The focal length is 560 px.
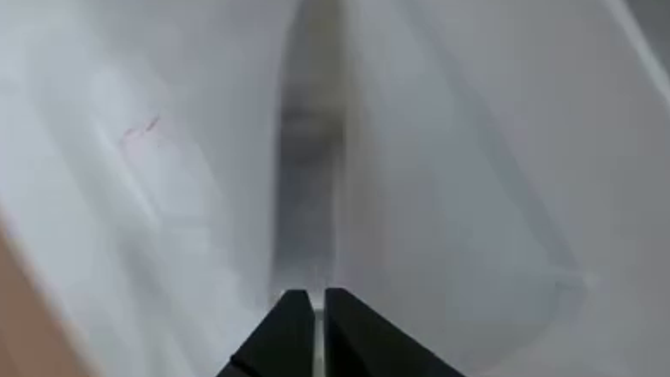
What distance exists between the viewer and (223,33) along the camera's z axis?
7.32 inches

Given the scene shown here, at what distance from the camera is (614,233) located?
0.196 metres

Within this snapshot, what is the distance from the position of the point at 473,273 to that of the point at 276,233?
6.8 centimetres

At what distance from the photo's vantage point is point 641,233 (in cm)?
19.7

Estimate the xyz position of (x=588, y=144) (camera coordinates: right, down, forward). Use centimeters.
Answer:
(8.3, -1.4, 19.7)

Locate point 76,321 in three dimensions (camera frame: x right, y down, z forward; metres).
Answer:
(-0.092, 0.047, 0.184)

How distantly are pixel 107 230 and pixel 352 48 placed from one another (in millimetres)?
104

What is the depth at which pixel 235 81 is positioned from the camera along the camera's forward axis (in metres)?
0.187

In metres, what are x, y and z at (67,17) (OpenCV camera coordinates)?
(-0.091, -0.059, 0.182)

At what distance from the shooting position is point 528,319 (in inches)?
7.61

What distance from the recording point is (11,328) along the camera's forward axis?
0.182m

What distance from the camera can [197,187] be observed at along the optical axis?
187 mm

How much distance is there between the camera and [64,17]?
0.182 meters

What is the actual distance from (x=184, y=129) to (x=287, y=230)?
49 mm

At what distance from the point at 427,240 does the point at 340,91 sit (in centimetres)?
5.9

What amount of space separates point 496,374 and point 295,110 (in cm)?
11.4

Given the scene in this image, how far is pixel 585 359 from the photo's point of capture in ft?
0.651

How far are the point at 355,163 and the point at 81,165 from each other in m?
0.095
